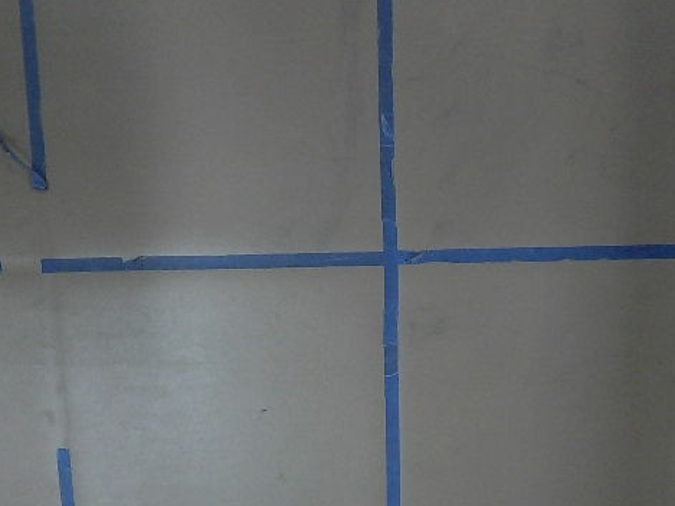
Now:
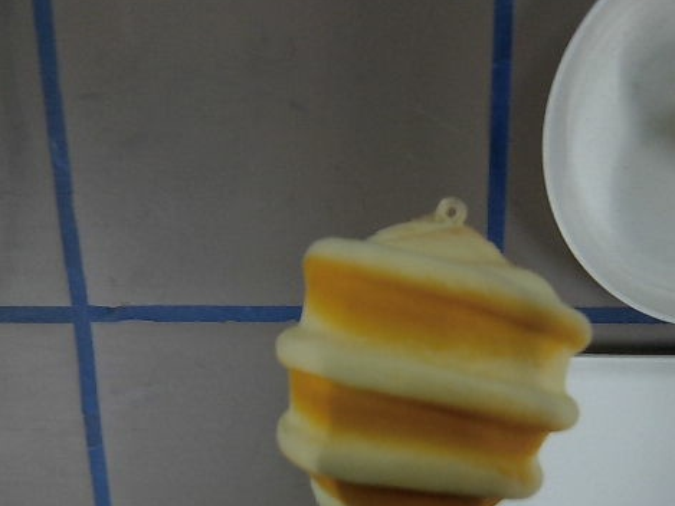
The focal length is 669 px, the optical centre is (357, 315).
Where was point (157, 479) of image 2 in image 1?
[442, 403]
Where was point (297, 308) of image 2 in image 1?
[572, 248]
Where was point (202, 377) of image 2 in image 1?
[487, 311]
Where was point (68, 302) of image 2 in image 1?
[381, 248]
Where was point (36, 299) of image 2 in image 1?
[355, 246]
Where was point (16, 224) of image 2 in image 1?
[345, 184]
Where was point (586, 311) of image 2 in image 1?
out of view
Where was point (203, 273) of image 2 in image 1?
[495, 221]
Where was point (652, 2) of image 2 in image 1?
out of view
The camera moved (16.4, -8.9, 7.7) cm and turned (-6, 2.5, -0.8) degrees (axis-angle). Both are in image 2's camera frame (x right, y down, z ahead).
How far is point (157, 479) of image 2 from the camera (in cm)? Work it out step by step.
Match in image 1: (442, 403)
Lens distortion: small
With the camera's turn undone = (442, 403) rotated by (6, -2.5, 0.8) degrees = (411, 333)
Parallax in x = 411 - 157 = 254 px
Pixels from centre = 411 - 357 = 54 px
Depth = (focal length × move right - pixels from centre × move ahead) / parallax = (669 × 16.4 - 54 × 7.7) / 254 = (10971.6 - 415.8) / 254 = 10555.8 / 254 = 41.6 cm
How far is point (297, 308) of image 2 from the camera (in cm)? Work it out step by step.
Match in image 1: (572, 248)
Lens distortion: small
With the camera's turn undone = (572, 248) rotated by (6, -2.5, 0.8) degrees = (545, 180)
Parallax in x = 545 - 297 = 248 px
Pixels from centre = 545 - 357 = 188 px
Depth = (focal length × move right - pixels from centre × move ahead) / parallax = (669 × 16.4 - 188 × 7.7) / 248 = (10971.6 - 1447.6) / 248 = 9524 / 248 = 38.4 cm
